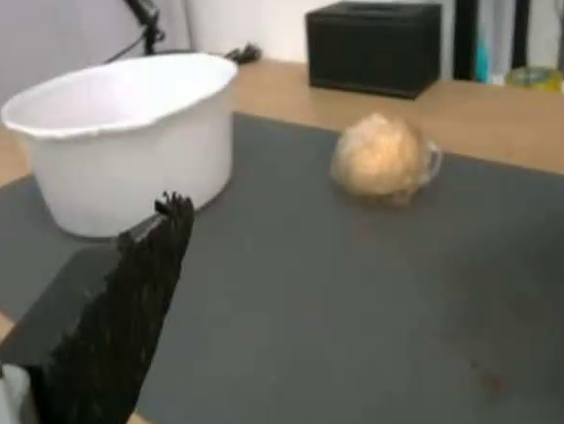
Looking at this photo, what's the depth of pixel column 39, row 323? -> approximately 86mm
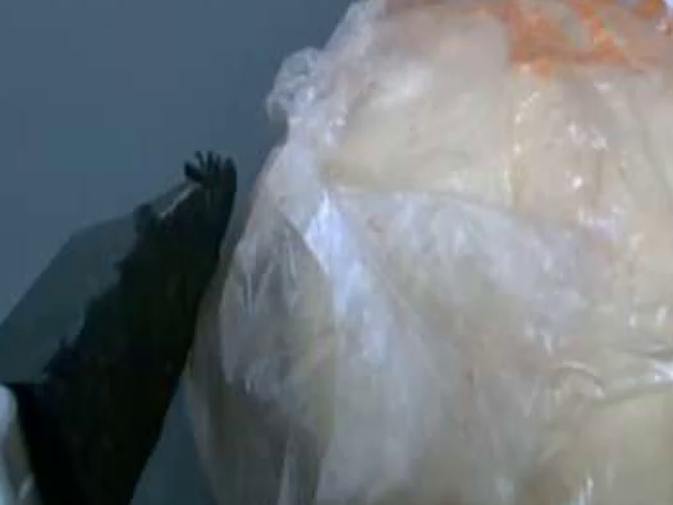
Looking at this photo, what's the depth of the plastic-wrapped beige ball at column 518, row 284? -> approximately 80mm
